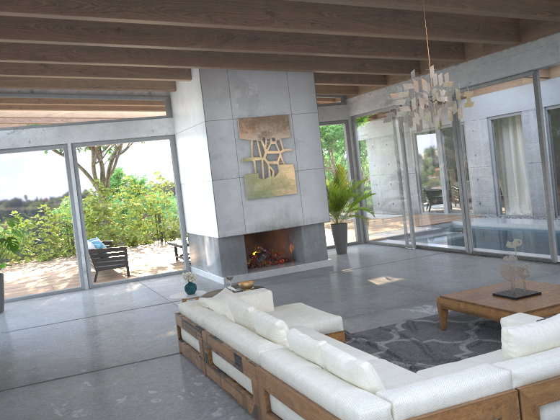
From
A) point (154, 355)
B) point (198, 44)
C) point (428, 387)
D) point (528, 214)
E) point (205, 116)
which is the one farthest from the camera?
point (205, 116)

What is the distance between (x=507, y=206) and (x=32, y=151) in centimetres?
808

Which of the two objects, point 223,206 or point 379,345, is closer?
point 379,345

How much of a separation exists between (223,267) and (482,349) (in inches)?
224

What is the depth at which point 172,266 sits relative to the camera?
12.3 meters

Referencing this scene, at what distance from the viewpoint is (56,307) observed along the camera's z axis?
10057mm

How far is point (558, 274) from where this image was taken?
8.36 meters

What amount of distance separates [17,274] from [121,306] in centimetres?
286

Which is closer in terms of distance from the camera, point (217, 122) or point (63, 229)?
point (217, 122)

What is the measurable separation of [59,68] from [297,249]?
16.4 feet

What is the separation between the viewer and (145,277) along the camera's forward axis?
1204cm

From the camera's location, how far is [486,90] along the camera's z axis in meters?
9.97

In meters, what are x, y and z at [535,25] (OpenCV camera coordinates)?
(3.46, -2.50, 8.72)

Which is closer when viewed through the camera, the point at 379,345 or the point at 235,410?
the point at 235,410

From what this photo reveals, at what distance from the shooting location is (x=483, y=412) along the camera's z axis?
11.1 ft

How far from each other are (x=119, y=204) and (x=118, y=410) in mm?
7268

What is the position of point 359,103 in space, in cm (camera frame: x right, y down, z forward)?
(164, -221, 1322)

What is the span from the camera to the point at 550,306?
5.43 meters

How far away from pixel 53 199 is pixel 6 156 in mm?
1088

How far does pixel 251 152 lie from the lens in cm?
1057

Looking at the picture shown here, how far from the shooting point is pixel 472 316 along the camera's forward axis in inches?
263

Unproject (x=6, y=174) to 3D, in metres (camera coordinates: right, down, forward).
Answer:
(-4.82, -0.62, 11.12)

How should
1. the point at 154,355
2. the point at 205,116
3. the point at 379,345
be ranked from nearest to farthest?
the point at 379,345 → the point at 154,355 → the point at 205,116
